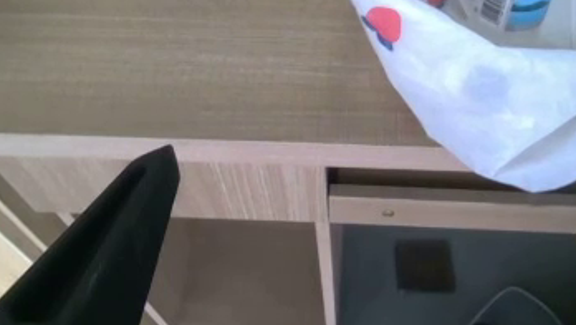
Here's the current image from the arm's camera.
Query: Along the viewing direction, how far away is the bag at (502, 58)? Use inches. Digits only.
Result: 12.3
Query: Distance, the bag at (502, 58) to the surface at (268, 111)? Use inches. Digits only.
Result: 6.7
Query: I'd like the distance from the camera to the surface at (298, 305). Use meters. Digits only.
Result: 0.914
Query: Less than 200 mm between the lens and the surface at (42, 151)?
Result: no
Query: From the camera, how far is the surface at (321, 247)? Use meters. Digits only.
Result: 0.588
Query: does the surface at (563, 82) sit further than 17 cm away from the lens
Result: yes
